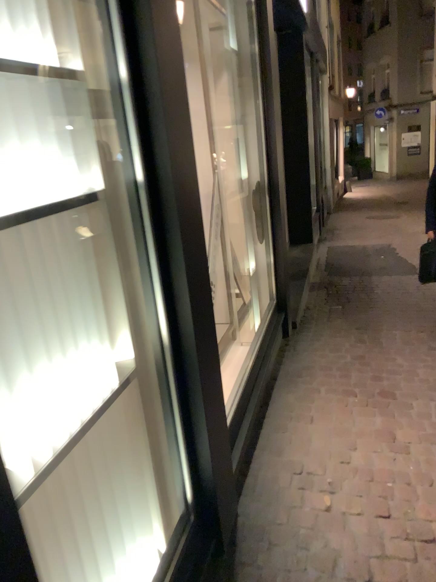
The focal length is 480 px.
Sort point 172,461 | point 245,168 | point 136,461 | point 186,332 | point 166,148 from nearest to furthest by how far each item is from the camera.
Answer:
point 166,148
point 186,332
point 172,461
point 136,461
point 245,168

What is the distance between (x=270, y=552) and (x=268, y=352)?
1.44 m

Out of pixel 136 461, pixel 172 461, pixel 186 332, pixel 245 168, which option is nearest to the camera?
pixel 186 332

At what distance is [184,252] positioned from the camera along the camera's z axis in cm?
141

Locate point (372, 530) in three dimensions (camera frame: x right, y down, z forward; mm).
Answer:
(568, 895, 1757)

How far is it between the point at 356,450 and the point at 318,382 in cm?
73

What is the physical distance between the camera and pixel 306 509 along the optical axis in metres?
1.88

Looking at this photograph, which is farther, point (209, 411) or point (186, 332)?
point (209, 411)

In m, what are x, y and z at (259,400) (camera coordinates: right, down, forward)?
(0.23, 0.64, 2.67)

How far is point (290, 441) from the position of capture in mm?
2348

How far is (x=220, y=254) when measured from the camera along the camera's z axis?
3.62 m

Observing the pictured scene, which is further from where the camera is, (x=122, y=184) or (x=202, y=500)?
(x=202, y=500)

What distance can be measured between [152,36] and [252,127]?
207 cm

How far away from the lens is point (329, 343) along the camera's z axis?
3.54m

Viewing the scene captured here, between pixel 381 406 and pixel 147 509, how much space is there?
133cm

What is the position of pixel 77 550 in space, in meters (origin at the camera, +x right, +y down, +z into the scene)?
(-0.53, 1.00, 1.81)

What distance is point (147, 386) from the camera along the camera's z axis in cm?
154

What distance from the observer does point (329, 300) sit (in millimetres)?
4566

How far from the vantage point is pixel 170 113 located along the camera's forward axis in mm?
1358

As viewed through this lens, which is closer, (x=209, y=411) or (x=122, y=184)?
(x=122, y=184)

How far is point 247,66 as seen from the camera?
3111 millimetres

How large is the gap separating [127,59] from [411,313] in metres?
3.49

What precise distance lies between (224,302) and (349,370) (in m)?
1.06
